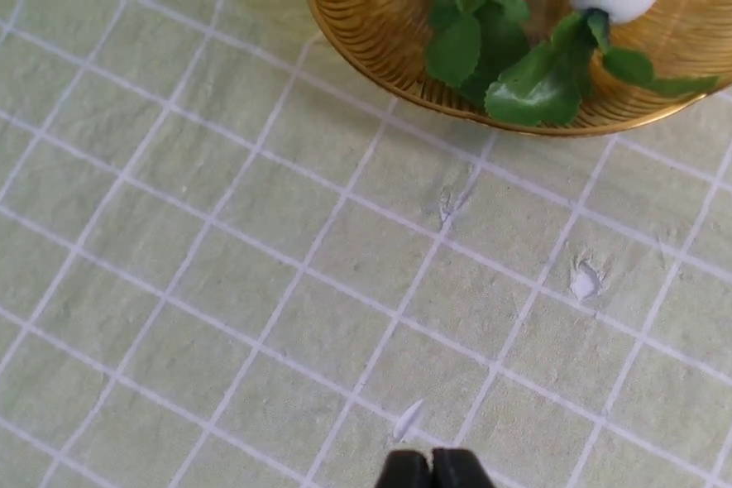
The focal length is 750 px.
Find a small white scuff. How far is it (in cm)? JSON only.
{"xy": [412, 414], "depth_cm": 31.6}
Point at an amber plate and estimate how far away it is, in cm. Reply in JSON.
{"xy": [721, 38], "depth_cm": 33.4}
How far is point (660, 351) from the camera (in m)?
0.316
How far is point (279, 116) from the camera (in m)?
0.349
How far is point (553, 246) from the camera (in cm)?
33.0
